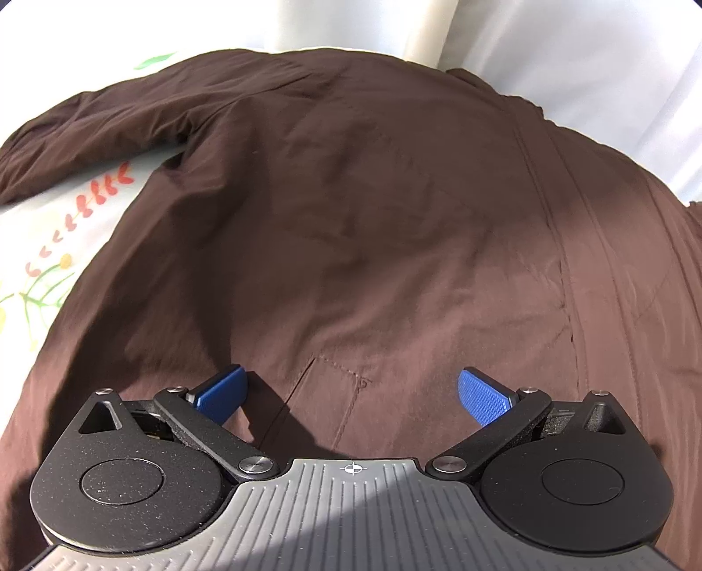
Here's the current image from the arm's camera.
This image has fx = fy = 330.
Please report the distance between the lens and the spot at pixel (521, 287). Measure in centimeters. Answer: 18.1
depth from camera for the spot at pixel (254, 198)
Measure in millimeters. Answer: 178
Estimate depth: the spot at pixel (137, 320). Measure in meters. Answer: 0.130
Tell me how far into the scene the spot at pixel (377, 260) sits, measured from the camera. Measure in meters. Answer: 0.175
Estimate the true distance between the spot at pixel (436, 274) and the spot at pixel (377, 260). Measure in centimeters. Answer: 3.4
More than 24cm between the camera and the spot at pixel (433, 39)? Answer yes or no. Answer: Yes
